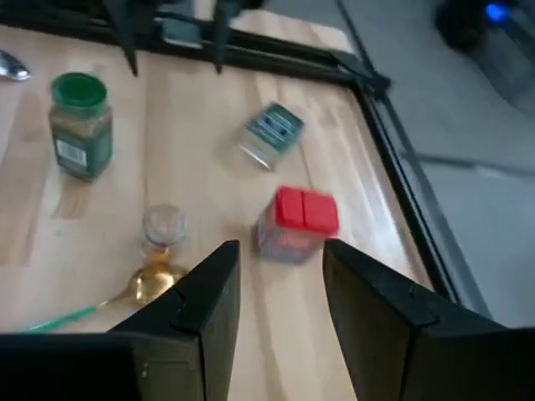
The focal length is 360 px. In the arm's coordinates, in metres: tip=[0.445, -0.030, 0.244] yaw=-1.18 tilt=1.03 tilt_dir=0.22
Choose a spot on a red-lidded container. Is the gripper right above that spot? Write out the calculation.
Red-lidded container: at (298, 223)
Where the gripper would land: (186, 394)
Error right in the image ≈ 0.078 m
Error up in the image ≈ 0.134 m
Image right, in the arm's axes = (cos(yaw), sin(yaw)) = (cos(-1.18), sin(-1.18)) = (0.381, -0.925)
Image up, in the arm's axes = (-sin(yaw), cos(yaw)) = (0.925, 0.381)
Move = error right × image right + error up × image up = 0.078 × (0.381, -0.925) + 0.134 × (0.925, 0.381) = (0.154, -0.021) m
New position = tip + move = (0.445, -0.030) + (0.154, -0.021) = (0.599, -0.051) m
Distance to move = √(0.154² + (-0.021)²) = 0.155 m
Lined up (within 0.02 m)? 0.155 ≥ 0.02, so no
